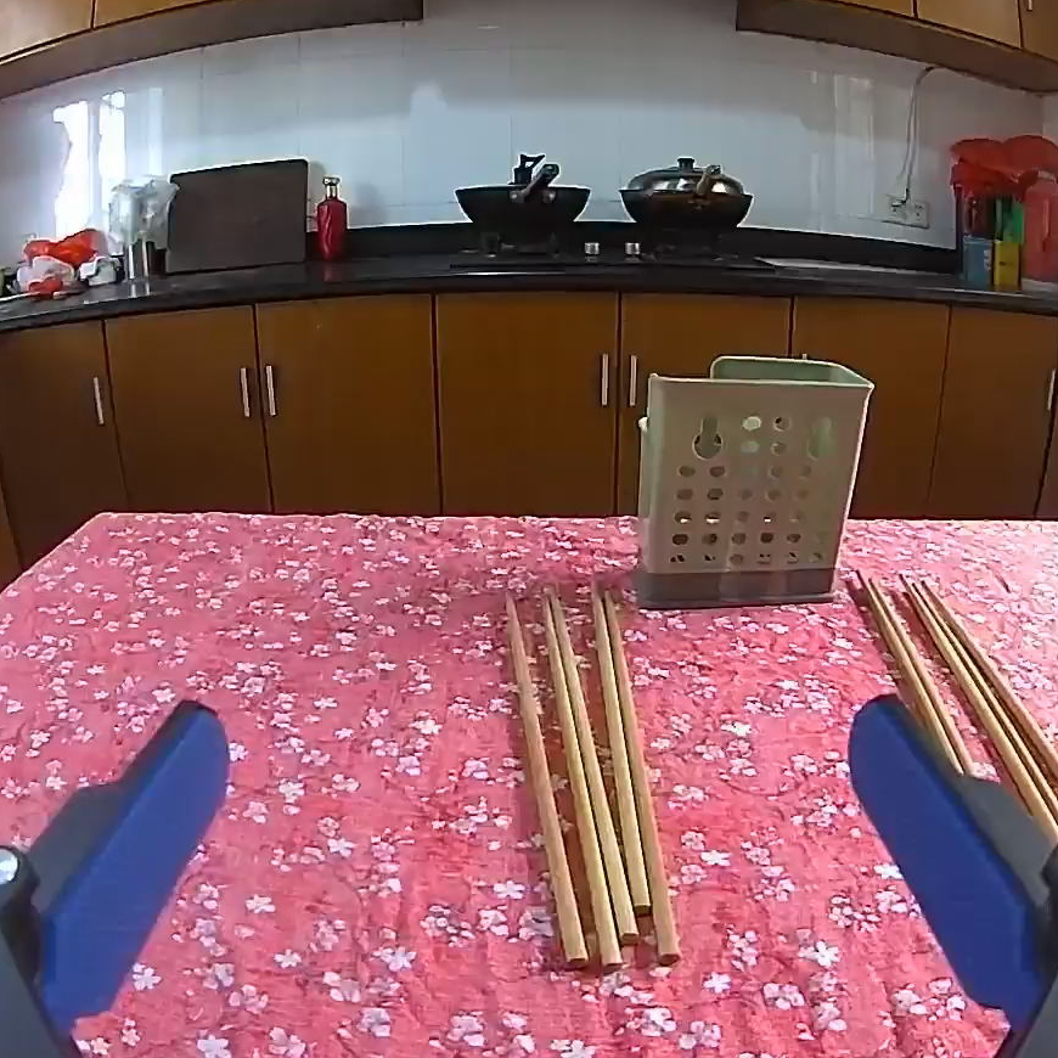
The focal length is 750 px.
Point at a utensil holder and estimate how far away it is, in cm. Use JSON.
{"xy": [738, 499], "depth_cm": 43.5}
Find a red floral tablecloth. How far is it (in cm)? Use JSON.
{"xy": [328, 1034], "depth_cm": 18.6}
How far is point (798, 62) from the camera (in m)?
1.845
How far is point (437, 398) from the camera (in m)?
1.557
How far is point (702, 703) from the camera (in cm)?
36.6
